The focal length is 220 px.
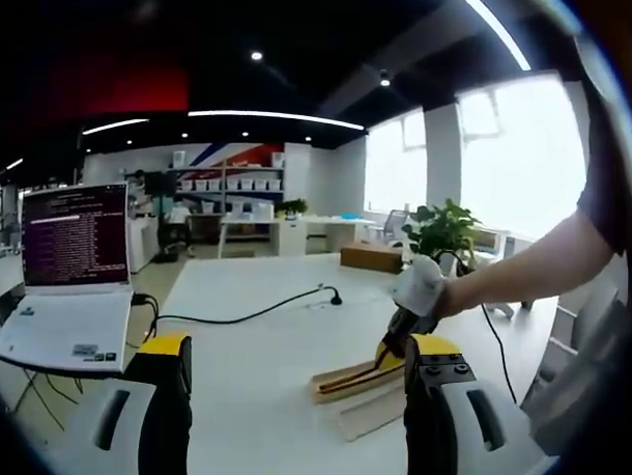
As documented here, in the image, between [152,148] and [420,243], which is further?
[152,148]

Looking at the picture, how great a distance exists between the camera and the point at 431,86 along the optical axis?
2.356m

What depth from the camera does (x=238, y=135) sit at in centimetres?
501.6

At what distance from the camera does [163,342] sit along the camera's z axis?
7.9 cm

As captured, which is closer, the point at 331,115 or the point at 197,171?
the point at 331,115

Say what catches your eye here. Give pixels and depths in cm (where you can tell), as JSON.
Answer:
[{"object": "laptop", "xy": [69, 286]}, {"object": "cutlery case", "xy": [360, 388], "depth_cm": 30.5}, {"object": "worktop", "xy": [261, 297], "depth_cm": 66.8}, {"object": "black cable", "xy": [238, 319]}]

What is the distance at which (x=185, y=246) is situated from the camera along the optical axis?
423.4 centimetres

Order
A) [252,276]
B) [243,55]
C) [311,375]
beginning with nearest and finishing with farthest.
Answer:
[311,375] → [252,276] → [243,55]

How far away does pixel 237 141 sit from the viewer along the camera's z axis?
5088mm

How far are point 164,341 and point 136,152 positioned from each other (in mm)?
6602

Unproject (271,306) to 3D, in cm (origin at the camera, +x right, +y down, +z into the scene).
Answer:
(-12.0, 18.8, 57.1)

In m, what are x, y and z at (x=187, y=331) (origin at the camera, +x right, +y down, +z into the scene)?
(-0.314, 0.229, 0.434)

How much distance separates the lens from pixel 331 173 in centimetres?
609.2

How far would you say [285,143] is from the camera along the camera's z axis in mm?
5513

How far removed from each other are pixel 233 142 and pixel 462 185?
5.176 metres

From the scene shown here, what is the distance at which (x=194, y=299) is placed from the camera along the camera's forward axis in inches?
23.83

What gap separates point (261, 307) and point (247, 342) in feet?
0.566

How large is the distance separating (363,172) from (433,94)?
2.509 meters
